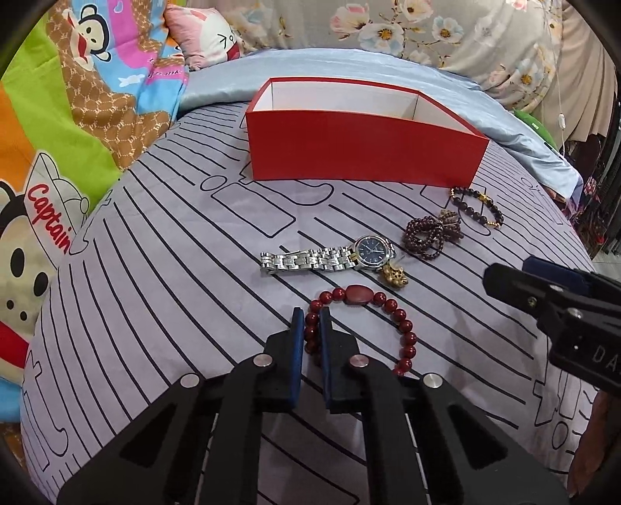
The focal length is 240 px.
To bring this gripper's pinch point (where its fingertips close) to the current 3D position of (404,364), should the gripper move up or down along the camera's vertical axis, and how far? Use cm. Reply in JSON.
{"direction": "down", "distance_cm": 2.4}

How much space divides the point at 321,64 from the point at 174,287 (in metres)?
0.728

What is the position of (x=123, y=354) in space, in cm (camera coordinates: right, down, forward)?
(-11.4, 6.2, 10.3)

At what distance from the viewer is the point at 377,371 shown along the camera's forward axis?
2.75 inches

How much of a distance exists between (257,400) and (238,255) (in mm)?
107

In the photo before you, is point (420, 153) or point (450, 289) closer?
point (450, 289)

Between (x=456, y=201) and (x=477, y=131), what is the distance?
0.086 metres

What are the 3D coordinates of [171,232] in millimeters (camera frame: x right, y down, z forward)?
(-109, -16, 165)

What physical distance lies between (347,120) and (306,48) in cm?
107.6

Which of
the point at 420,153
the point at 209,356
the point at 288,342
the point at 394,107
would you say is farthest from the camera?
the point at 394,107

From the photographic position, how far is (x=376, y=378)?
67 mm

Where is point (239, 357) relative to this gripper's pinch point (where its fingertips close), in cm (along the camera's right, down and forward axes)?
(-3.7, 2.0, -1.8)

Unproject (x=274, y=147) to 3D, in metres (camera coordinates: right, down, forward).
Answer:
(-0.030, -0.086, 0.180)

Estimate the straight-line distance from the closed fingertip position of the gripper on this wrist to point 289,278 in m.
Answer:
0.027

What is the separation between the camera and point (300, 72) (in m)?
0.438

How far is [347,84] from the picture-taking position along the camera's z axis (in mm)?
278

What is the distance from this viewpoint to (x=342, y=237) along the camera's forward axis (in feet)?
0.549

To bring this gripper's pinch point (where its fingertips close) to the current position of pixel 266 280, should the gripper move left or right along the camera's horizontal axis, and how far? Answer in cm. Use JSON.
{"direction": "left", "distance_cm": 2.7}

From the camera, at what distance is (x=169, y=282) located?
5.42 inches

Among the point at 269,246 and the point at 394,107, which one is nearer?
the point at 269,246

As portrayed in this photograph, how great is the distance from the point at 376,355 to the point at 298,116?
0.554 feet

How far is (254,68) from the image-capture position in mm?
495

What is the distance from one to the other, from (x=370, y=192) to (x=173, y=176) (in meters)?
0.199

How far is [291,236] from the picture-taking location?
0.166 meters

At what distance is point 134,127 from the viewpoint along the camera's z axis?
30.5 cm

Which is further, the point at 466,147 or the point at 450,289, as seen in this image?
the point at 466,147

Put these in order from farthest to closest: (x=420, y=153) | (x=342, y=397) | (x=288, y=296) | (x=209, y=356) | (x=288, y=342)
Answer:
(x=420, y=153), (x=288, y=296), (x=209, y=356), (x=288, y=342), (x=342, y=397)
